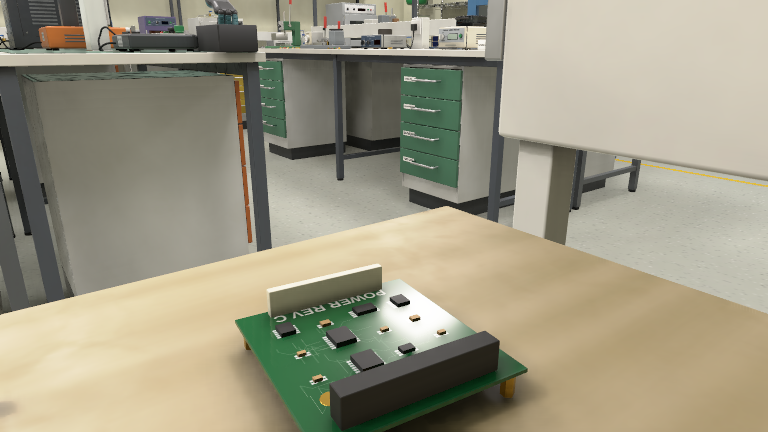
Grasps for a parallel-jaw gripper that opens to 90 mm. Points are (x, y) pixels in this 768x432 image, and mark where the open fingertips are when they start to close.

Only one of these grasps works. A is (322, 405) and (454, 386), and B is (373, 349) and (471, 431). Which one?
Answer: B

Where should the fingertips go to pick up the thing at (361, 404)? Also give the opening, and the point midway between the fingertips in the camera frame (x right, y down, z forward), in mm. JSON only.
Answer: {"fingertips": [[313, 430], [502, 349]], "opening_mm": 85, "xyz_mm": [13, 62, 188]}

